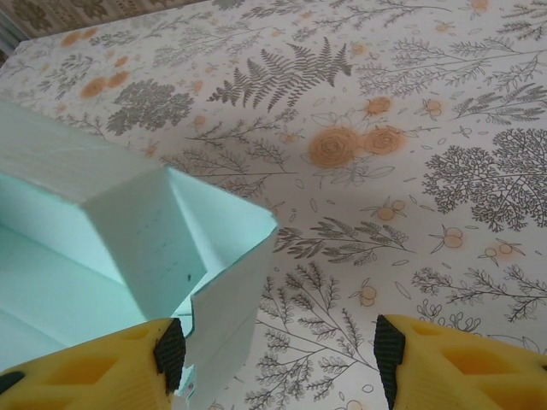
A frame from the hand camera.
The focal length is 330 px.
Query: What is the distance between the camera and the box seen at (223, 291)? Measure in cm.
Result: 10.7
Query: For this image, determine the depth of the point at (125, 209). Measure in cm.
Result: 11.3
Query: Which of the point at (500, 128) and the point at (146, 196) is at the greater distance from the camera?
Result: point at (500, 128)
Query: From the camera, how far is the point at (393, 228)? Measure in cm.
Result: 24.0
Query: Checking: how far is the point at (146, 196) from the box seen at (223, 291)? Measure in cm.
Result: 4.4
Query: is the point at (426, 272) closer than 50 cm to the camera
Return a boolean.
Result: true
